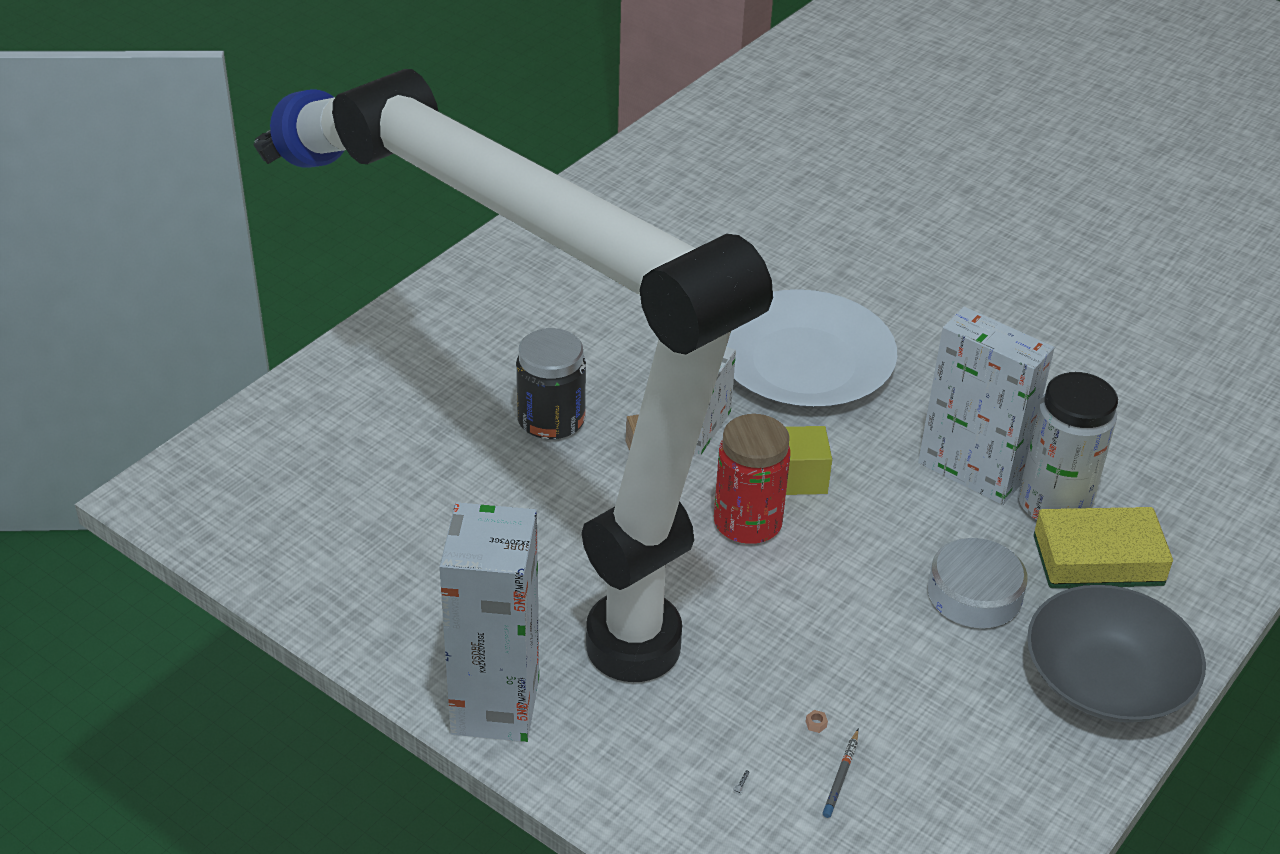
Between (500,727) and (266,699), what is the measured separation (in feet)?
3.32

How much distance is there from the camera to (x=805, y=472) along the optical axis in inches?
66.92

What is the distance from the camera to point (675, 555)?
147.6 cm

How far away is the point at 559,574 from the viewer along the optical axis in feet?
5.37

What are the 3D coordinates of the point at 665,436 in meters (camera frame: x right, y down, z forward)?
(0.019, 0.007, 1.338)

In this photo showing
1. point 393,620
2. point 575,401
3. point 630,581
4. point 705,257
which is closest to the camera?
point 705,257

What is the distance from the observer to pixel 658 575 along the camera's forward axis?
1488mm

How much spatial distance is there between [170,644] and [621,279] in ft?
4.61

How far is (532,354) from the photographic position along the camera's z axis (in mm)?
1716

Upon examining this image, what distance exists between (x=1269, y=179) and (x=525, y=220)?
114.0 centimetres

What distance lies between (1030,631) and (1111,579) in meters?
0.13

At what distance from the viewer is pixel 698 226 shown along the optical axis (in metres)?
2.04

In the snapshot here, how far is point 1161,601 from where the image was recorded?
1632 millimetres

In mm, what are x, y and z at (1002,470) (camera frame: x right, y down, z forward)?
(339, 41, 1693)

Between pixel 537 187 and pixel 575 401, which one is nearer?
pixel 537 187

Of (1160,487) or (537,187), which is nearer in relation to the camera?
(537,187)

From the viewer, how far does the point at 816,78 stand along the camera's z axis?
89.64 inches
